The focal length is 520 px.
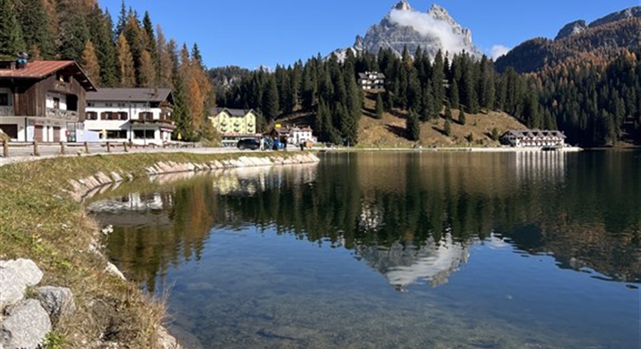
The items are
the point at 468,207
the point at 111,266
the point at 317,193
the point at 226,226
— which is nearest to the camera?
the point at 111,266

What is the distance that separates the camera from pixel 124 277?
18.1 meters

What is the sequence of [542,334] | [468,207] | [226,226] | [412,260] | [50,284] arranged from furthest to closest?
[468,207] > [226,226] > [412,260] > [542,334] > [50,284]

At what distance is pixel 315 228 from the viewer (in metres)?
31.5

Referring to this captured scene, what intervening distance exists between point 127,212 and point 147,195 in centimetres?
929

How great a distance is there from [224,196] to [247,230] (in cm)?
1490

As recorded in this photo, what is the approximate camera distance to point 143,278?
19438 millimetres

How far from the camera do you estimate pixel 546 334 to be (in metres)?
14.8

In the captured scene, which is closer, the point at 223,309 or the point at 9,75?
the point at 223,309

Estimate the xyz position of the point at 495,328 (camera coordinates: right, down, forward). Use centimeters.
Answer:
(507, 450, 1516)

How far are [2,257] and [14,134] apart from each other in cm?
6955

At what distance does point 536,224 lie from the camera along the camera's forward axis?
107ft

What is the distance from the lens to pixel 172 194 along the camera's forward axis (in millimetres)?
45125

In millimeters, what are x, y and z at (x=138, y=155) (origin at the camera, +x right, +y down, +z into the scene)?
(-22401, -2330, 64125)

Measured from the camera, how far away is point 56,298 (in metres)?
11.0

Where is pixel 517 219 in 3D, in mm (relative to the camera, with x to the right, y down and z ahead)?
(13043, 2986, 34469)

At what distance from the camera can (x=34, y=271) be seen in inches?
468

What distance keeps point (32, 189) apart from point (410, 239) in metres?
20.0

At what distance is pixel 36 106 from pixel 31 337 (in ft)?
229

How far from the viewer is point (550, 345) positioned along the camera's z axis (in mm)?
13961

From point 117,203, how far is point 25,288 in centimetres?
2823

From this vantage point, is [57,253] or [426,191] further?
[426,191]

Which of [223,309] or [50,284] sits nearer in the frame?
[50,284]
